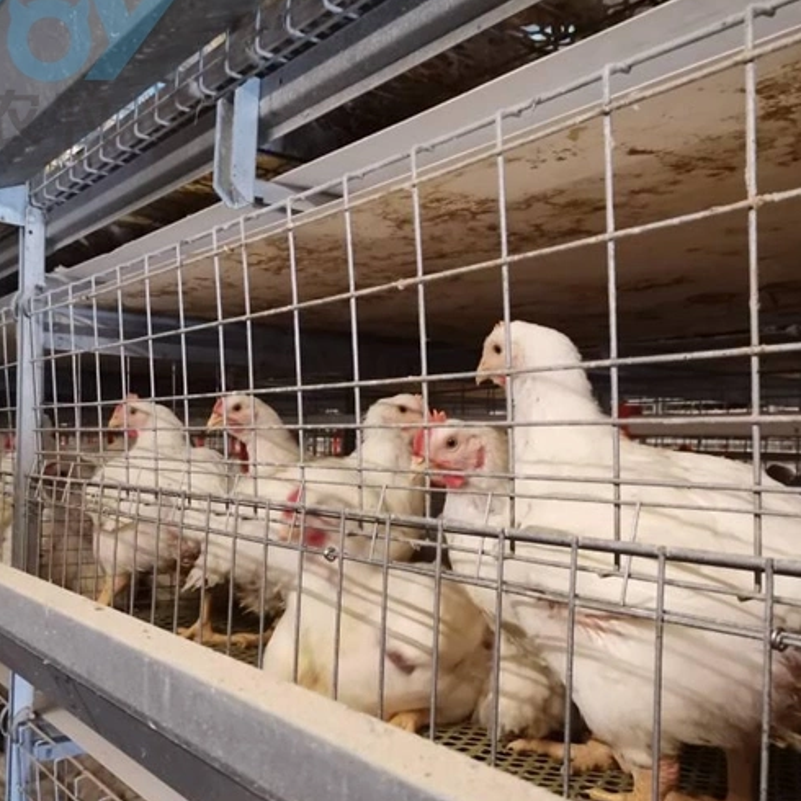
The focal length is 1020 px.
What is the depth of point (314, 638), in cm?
89.0
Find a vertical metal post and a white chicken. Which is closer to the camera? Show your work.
Vertical metal post: pixel (28, 383), depth ≈ 102.2 cm
White chicken: pixel (476, 559), depth ≈ 78.3 cm
Comparison: 78.3 < 102.2
Answer: white chicken
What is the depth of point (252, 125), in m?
0.748
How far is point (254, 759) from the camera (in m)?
0.576
